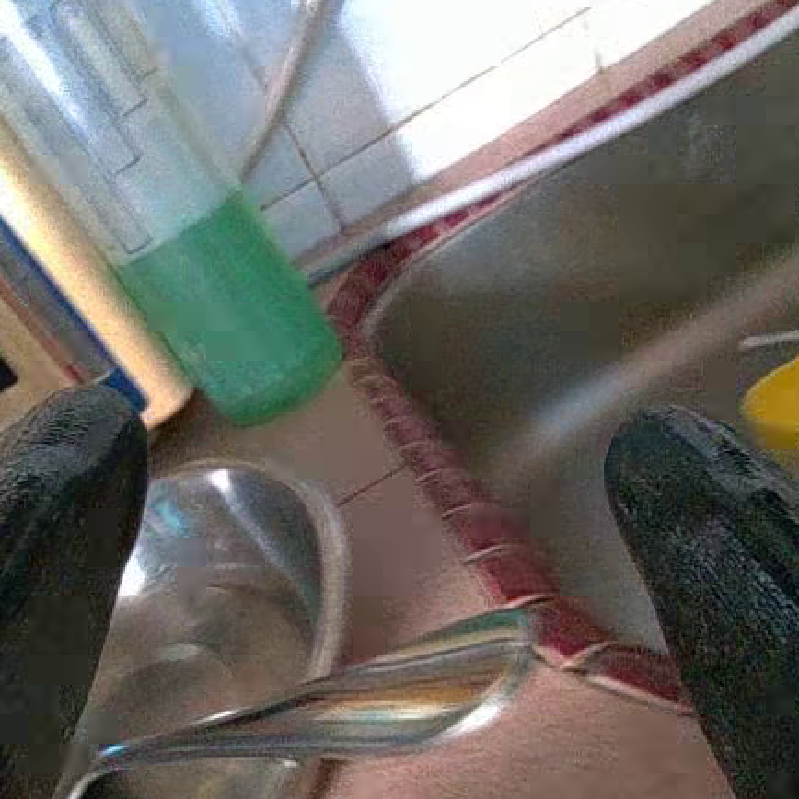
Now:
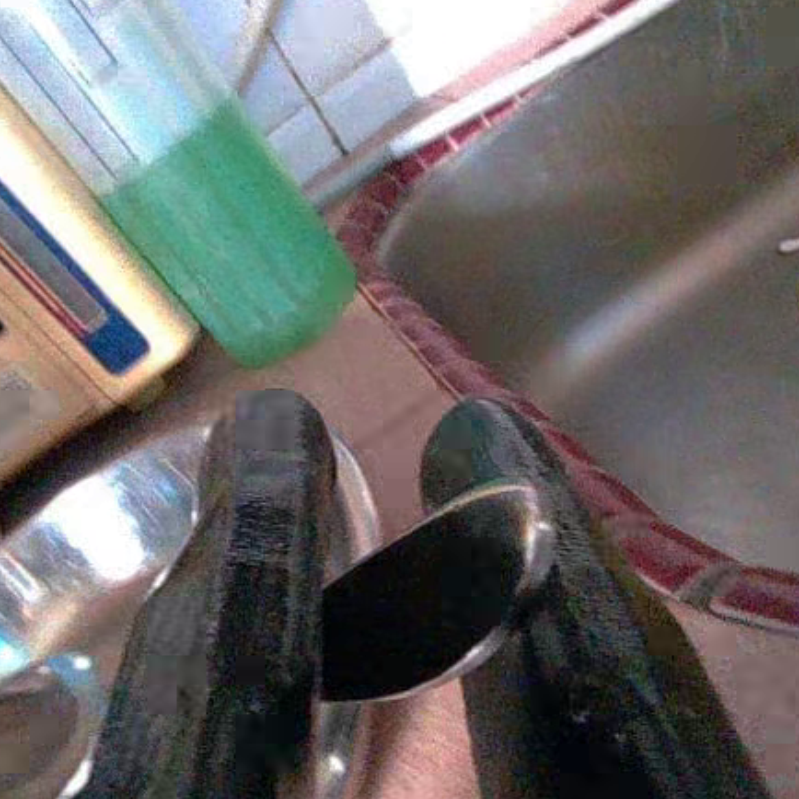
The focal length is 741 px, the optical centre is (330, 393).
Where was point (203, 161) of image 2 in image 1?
[208, 243]
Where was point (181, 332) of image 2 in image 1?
[177, 390]
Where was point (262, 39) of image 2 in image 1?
[274, 123]
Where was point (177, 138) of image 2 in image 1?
[186, 223]
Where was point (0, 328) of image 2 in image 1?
[14, 379]
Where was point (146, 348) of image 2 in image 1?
[144, 403]
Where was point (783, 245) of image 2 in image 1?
[745, 341]
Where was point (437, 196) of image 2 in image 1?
[422, 278]
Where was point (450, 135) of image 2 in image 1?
[438, 223]
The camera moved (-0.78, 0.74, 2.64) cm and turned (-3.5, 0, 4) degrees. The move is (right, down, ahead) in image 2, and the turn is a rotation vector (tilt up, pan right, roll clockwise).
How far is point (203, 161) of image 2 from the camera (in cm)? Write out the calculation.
In image 1: (208, 243)
Lens distortion: small
Without the rotation = (208, 243) rotated by (3.5, 0, -4) degrees = (194, 204)
Parallax in y = 204 - 161 = 43 px
Pixels from centre = 204 - 393 = -189 px
Depth = (focal length * move down - pixels from centre * move ahead) / parallax = (741 * 0.74 - (-189) * 2.64) / 43 = (548.34 - (-498.96)) / 43 = 1047.3 / 43 = 24.4 cm
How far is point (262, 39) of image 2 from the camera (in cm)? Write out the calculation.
In image 1: (274, 123)
Lens distortion: small
Without the rotation = (274, 123) rotated by (3.5, 0, -4) degrees = (252, 75)
Parallax in y = 75 - 39 = 36 px
Pixels from centre = 75 - 393 = -318 px
Depth = (focal length * move down - pixels from centre * move ahead) / parallax = (741 * 0.74 - (-318) * 2.64) / 36 = (548.34 - (-839.52)) / 36 = 1387.86 / 36 = 38.6 cm
